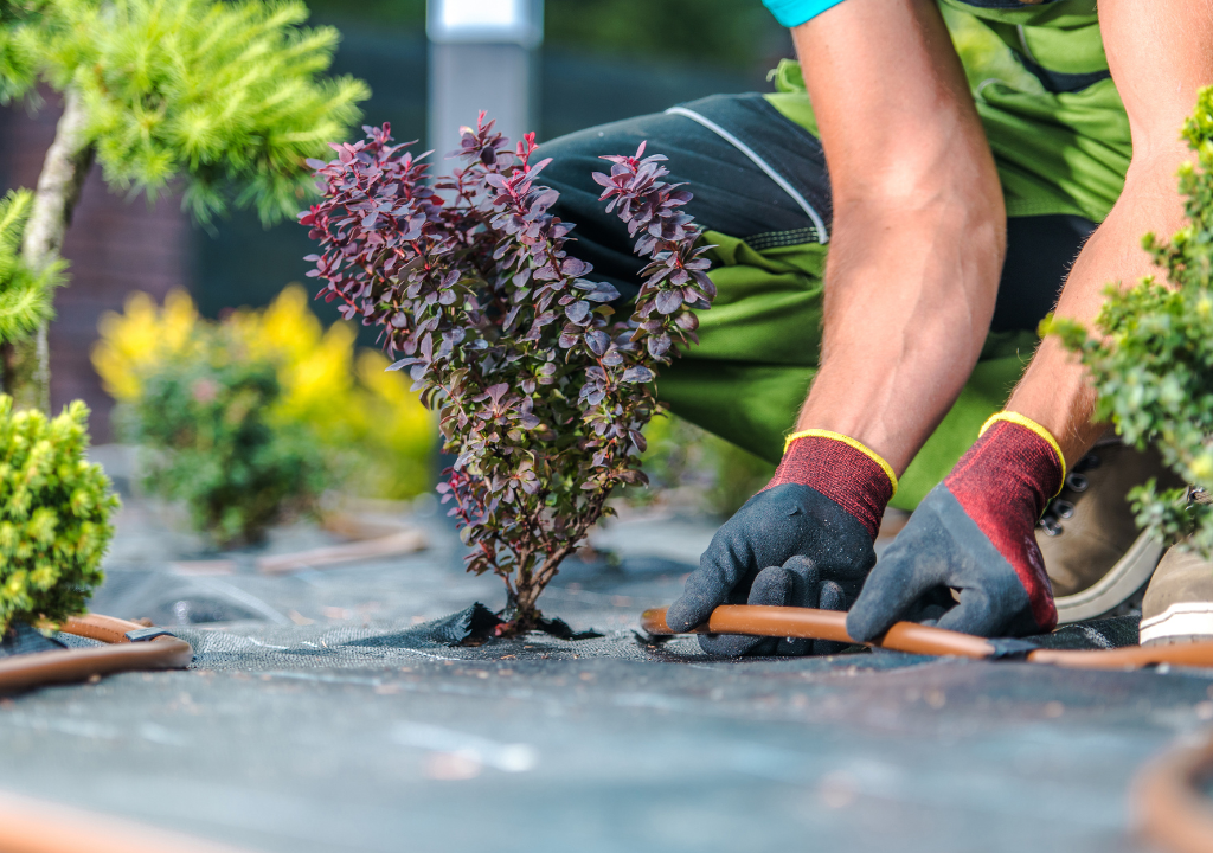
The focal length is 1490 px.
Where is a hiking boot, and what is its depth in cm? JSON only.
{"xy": [1099, 531], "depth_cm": 118.4}
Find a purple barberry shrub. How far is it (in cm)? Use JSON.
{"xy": [511, 329], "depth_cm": 103.0}
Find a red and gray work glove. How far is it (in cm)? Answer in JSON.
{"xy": [793, 542], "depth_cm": 96.2}
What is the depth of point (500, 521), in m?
1.062
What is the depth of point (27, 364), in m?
1.257
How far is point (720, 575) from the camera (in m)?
0.955
